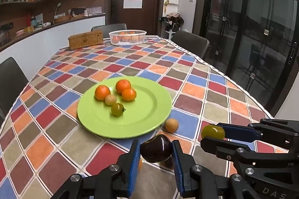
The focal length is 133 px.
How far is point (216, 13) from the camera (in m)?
1.265
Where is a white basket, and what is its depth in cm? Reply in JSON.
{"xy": [127, 36], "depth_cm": 72.2}
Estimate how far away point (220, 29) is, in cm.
130.5
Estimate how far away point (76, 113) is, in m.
0.268
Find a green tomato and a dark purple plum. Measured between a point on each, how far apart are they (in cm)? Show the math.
Green tomato: at (117, 109), depth ≈ 25.4 cm
Dark purple plum: at (155, 151), depth ≈ 11.1 cm
Difference in the image plane ≈ 8.5 cm
Depth difference = 25.4 − 11.1 = 14.3 cm
Total distance = √(difference in the image plane² + depth difference²) = √(8.5² + 14.3²) = 16.6 cm
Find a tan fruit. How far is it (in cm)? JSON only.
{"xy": [171, 125], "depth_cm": 23.9}
